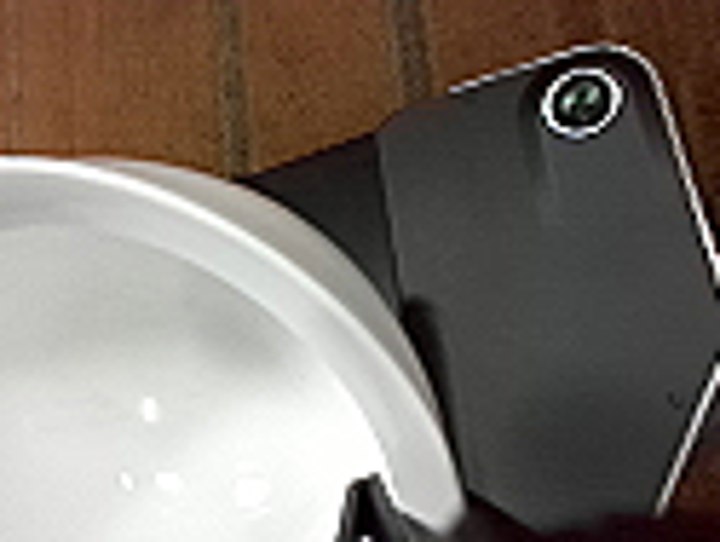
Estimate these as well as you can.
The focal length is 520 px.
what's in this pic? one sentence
A close-up of part of a shiny white bowl next to a dark grey panel with a ringed round detail, over a brown surface with dark lines.
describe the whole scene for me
A glossy white bowl-like object, cut off by the frame, fills the lower left, with a flat dark grey object next to it on the right. The grey object has light edges and a round, lens-like ring near its top corner. Behind them is a reddish-brown surface with dark lines, and dark shapes show along the bottom edge.
Guess how far the white bowl at (118, 377) is from the lens. Report lengths in meters.
0.161 m.
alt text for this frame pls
Glossy white bowl beside a flat dark grey object on a reddish-brown surface.
